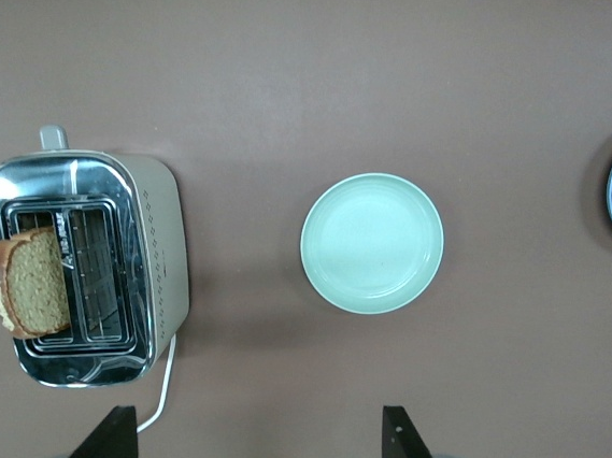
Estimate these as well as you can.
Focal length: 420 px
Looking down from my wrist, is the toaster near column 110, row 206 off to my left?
yep

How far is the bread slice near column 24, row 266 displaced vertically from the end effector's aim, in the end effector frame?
Offset is 1.3 inches up.

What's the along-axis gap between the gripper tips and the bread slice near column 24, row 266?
9.2 inches in the pointing direction.

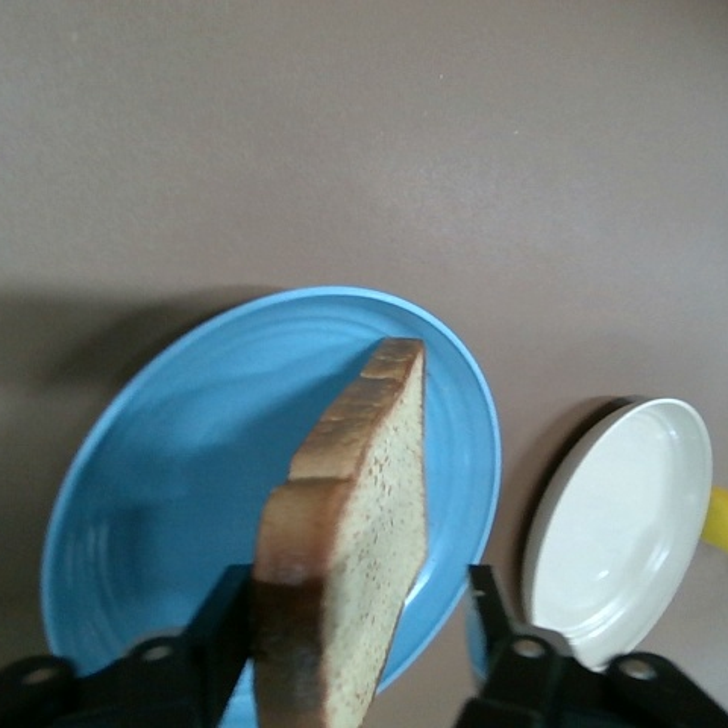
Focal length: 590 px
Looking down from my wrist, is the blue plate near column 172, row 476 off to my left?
yep

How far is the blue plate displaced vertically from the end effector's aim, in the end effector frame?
Offset is 0.7 inches up.

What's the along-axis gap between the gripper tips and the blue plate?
2.3 inches in the pointing direction.

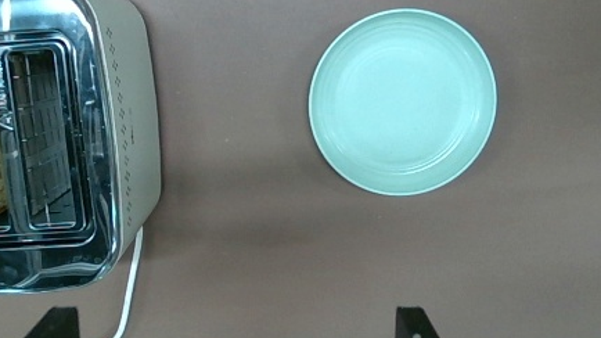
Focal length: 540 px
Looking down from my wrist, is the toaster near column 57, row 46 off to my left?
yep

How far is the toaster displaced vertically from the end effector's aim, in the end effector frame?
Offset is 3.6 inches up.

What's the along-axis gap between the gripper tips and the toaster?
9.5 inches in the pointing direction.

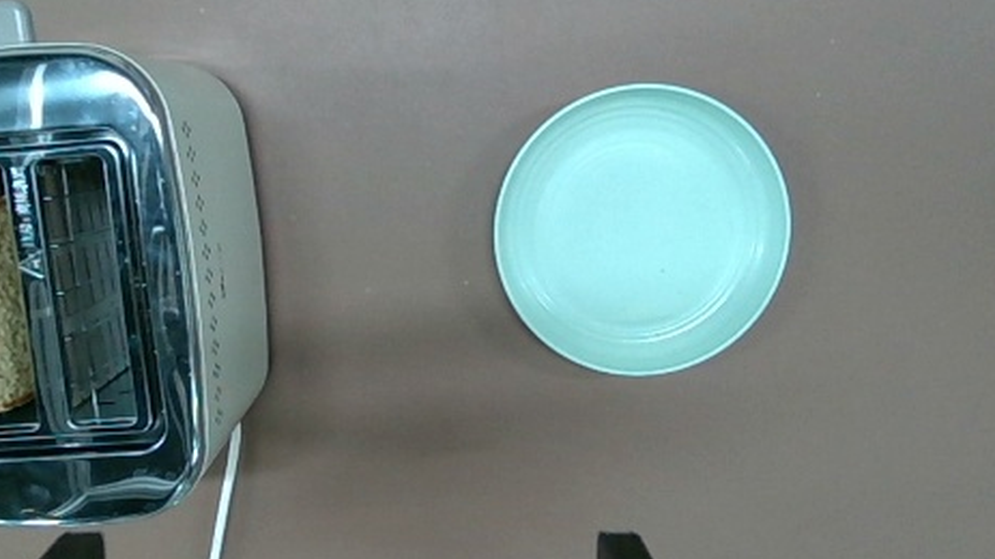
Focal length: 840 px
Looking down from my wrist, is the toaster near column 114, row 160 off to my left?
yep

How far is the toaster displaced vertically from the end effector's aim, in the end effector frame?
Offset is 3.0 inches up.

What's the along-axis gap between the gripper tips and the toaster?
10.0 inches in the pointing direction.

